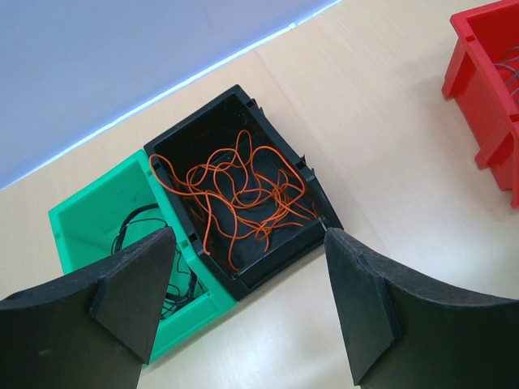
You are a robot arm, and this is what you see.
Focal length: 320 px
- If this photo were printed and then turned round through a full circle, which side would the green box at x=85, y=222 be on, left or right?
- Left.
- Compared with panning left, does panning the camera right carry more or less chance of the green box at x=85, y=222 blocking the middle of the view?
- Less.
- Pushing it away from the image centre, which direction does the red bin at x=483, y=87 go: left or right?
- Right.
